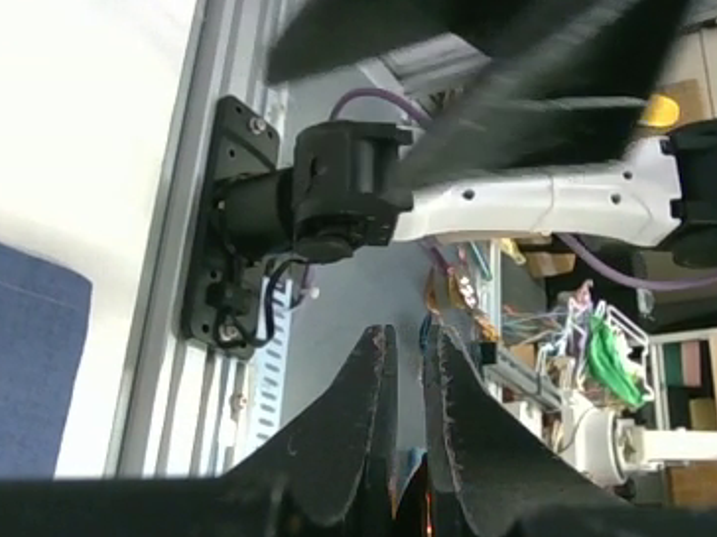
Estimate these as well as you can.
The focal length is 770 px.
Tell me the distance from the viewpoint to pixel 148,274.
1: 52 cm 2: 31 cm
1: 52 cm

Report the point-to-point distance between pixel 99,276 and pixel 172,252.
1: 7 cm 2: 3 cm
1: 7 cm

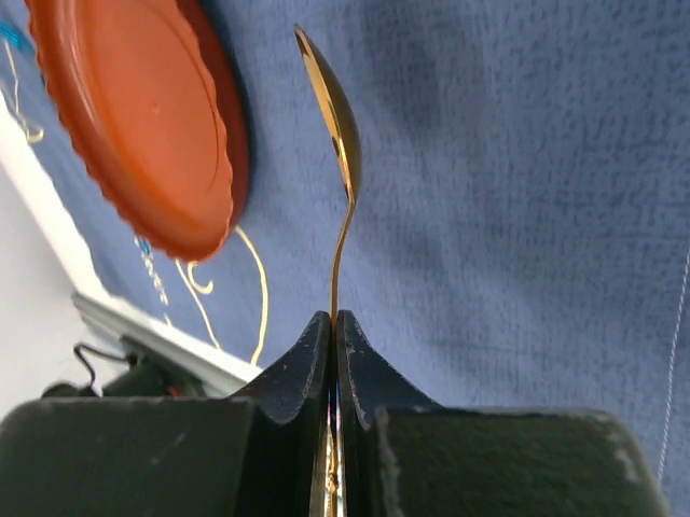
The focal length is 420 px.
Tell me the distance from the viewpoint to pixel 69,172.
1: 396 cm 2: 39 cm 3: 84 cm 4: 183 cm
2: 39 cm

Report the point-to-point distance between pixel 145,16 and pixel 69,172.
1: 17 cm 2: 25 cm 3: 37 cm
2: 25 cm

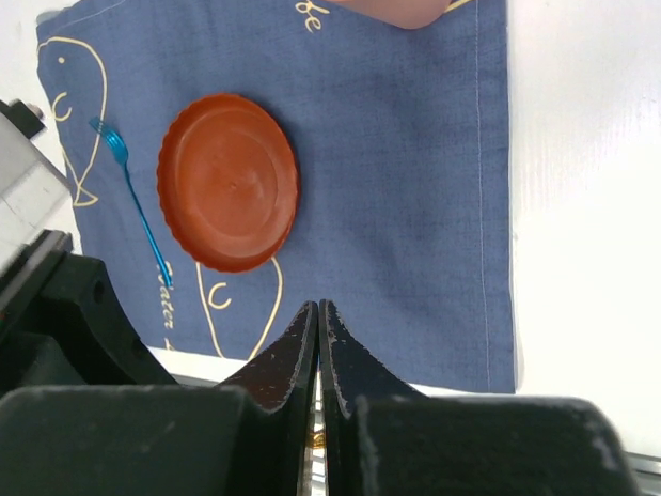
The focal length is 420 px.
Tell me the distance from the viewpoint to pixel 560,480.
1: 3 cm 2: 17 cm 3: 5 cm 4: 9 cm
1: 3 cm

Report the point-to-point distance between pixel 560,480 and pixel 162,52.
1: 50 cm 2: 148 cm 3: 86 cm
1: 50 cm

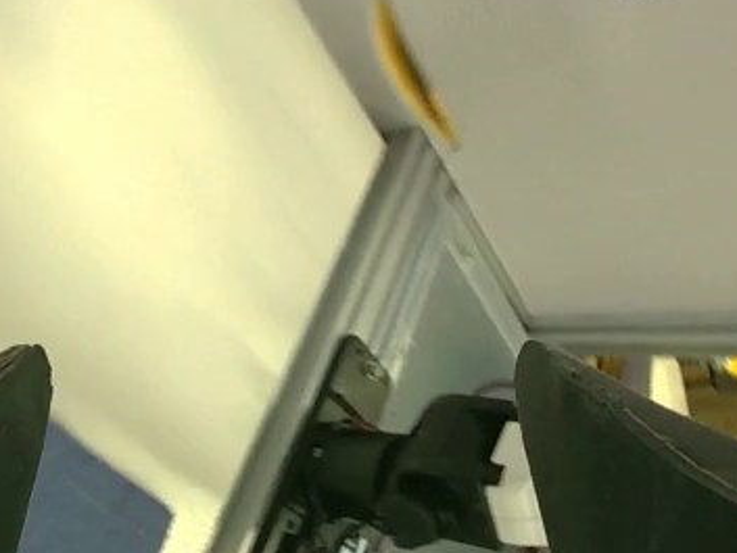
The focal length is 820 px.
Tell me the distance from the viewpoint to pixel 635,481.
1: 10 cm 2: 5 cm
1: 10 cm

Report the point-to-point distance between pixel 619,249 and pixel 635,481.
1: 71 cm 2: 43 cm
1: 71 cm

